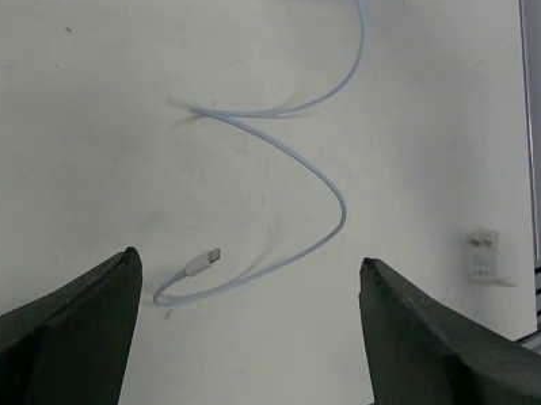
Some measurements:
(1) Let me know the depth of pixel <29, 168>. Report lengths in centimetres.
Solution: 28.4 centimetres
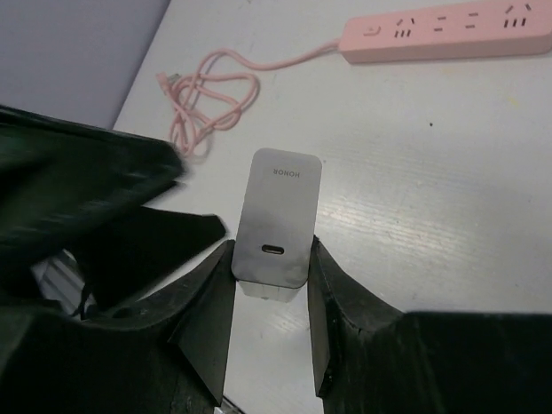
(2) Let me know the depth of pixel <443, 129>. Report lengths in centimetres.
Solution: 32.7 centimetres
